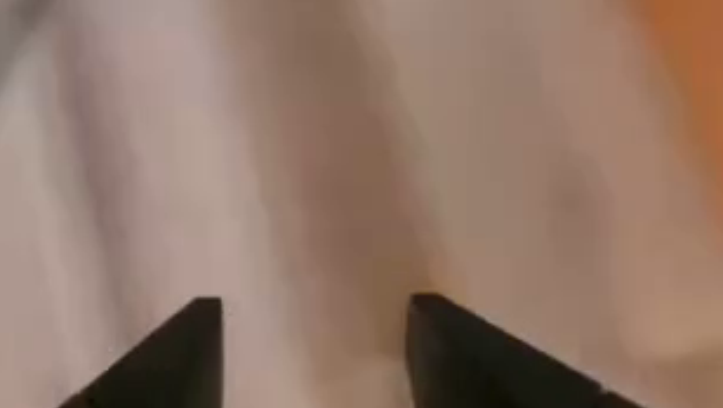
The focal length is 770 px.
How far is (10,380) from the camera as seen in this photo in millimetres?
178

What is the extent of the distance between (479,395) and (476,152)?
0.126 metres

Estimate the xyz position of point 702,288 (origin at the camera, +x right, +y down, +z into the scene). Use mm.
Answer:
(84, 21, 204)

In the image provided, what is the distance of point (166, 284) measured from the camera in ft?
0.612

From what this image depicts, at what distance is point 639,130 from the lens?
0.683ft

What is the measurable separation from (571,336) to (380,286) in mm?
49

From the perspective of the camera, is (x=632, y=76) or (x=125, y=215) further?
(x=632, y=76)

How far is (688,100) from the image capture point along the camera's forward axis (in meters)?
0.206

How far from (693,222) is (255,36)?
0.400 ft

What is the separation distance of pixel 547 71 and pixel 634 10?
3.0cm

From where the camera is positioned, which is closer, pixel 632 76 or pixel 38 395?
pixel 38 395

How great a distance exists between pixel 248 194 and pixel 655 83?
0.111 metres

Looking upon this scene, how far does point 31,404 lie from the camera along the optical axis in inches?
7.01

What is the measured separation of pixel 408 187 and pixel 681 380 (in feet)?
0.269

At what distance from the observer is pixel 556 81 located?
207mm

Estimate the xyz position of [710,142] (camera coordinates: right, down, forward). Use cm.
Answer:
(8.7, -1.6, 20.7)

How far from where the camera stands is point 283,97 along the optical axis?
0.197 metres

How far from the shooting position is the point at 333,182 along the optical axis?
19.6 cm

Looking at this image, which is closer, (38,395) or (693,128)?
(38,395)

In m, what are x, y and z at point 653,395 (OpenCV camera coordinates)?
(0.071, 0.047, 0.199)

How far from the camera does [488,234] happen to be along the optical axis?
0.653ft
